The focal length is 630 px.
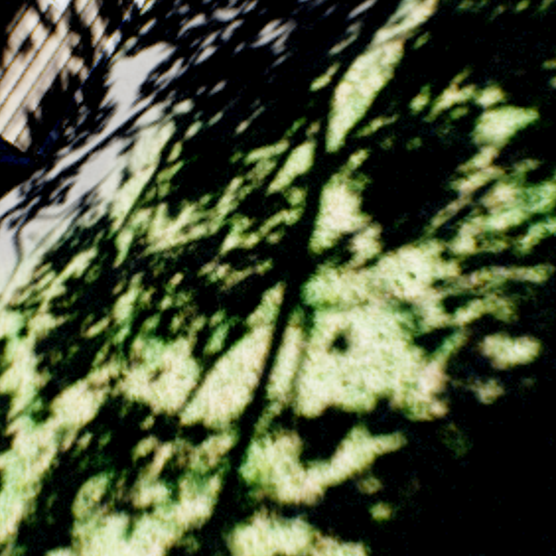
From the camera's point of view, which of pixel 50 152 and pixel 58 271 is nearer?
pixel 58 271

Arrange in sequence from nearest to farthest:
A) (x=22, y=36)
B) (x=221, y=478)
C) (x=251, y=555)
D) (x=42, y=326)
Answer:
1. (x=251, y=555)
2. (x=221, y=478)
3. (x=42, y=326)
4. (x=22, y=36)

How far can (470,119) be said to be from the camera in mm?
5601

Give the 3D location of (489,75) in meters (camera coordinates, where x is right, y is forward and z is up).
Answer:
(1.87, 5.71, 1.82)

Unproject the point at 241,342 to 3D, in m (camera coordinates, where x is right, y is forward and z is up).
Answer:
(-0.35, 5.77, -0.57)

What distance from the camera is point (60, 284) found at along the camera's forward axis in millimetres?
7692

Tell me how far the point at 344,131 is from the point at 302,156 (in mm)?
489

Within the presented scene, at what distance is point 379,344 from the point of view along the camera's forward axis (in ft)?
16.6

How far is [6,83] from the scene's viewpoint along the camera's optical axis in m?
8.72

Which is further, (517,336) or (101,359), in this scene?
(101,359)

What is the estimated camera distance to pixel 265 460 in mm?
5099

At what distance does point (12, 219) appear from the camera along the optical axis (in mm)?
9128

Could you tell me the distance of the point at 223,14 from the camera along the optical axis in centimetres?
867

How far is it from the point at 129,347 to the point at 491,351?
11.8ft

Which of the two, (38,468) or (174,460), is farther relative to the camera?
(38,468)

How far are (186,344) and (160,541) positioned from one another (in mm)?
1744

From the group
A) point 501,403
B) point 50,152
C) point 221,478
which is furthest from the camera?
point 50,152

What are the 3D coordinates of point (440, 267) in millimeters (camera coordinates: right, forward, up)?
(1254, 5089, 101)

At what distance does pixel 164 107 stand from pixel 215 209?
2370 millimetres

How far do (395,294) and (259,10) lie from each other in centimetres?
494

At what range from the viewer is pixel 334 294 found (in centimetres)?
549

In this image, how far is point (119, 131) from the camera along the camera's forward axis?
28.5 ft

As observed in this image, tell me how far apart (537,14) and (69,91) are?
6.76 m
